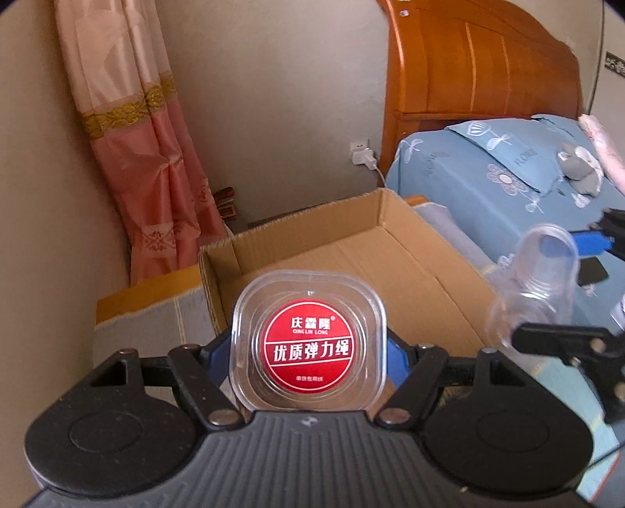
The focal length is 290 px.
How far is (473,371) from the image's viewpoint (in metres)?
0.079

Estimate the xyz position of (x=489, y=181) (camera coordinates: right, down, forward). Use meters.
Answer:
(0.515, -0.231, 0.699)

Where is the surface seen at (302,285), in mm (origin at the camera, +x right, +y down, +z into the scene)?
(-3, 11, 135)

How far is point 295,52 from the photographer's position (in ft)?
2.452

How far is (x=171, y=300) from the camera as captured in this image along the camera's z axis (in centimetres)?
33.6

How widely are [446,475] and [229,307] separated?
0.990ft

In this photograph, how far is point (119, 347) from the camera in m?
0.289

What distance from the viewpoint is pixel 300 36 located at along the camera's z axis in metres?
0.711

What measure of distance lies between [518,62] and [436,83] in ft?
1.908

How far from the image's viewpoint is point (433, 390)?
2.75 inches

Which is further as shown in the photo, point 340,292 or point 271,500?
point 340,292

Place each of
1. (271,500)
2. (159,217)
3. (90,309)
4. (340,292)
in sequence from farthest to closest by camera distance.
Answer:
(159,217)
(90,309)
(340,292)
(271,500)

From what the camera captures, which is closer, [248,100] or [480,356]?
[480,356]

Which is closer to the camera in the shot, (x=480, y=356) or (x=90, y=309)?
(x=480, y=356)

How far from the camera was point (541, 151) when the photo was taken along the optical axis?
0.708 metres

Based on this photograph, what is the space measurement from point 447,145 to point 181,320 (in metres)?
0.910

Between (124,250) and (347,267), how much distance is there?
579 mm

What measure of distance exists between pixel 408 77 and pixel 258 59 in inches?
18.62

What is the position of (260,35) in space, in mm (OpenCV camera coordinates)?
(-148, -679, 669)

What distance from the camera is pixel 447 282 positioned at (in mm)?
302

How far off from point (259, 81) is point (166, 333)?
2.635 ft

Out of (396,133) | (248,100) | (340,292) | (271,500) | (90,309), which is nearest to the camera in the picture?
(271,500)

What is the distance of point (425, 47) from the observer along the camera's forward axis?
0.702 metres
